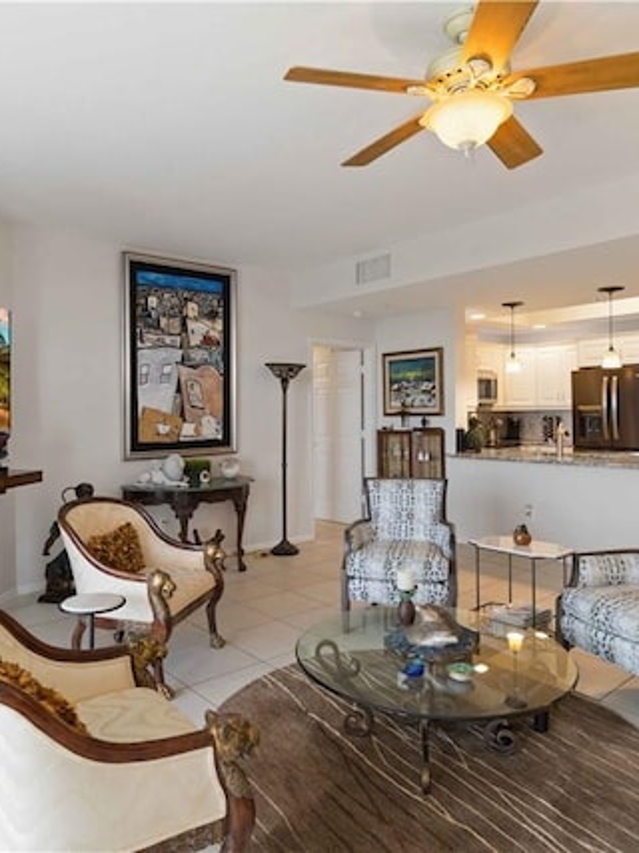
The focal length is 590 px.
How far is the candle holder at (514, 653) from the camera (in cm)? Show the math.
Edge pixels: (516, 630), (516, 707)
Actual size ≈ 30.7 cm
Size in pixels = 707 - 630 = 77 px
Depth = focal length × actual size / size in pixels = 590 × 30.7 / 77 = 235.2 cm
